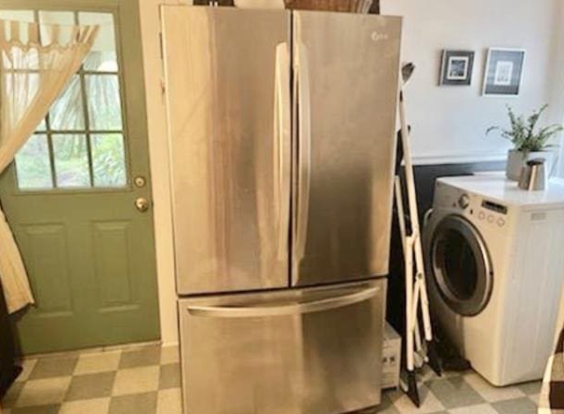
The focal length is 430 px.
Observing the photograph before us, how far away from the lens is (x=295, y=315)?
1.75m

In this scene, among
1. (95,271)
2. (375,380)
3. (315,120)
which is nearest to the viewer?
(315,120)

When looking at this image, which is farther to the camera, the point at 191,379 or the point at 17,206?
the point at 17,206

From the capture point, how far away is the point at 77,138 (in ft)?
7.34

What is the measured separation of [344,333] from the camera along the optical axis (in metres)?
1.86

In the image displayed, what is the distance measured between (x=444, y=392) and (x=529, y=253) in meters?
0.81

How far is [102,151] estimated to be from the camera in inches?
89.9

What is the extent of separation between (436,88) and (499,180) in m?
0.66

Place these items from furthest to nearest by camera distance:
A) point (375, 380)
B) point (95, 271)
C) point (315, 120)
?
point (95, 271), point (375, 380), point (315, 120)

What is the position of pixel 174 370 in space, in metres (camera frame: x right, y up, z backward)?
(-0.59, -0.89, -2.38)

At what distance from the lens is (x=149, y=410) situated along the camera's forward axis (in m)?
2.06

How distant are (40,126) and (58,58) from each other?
353 millimetres

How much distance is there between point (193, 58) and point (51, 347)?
6.29ft

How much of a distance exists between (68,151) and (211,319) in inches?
48.8

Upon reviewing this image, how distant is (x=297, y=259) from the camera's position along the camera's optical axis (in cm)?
171

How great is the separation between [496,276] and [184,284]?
57.9 inches

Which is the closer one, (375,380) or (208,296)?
(208,296)

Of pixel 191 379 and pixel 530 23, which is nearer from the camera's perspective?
pixel 191 379

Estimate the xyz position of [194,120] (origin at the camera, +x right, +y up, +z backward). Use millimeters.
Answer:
(-308, 301, -1513)

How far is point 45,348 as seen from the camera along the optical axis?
8.05 ft

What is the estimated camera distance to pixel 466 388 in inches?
87.5

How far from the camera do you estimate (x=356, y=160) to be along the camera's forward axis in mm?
1692

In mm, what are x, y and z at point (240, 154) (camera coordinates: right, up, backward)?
(-150, 190, -1566)
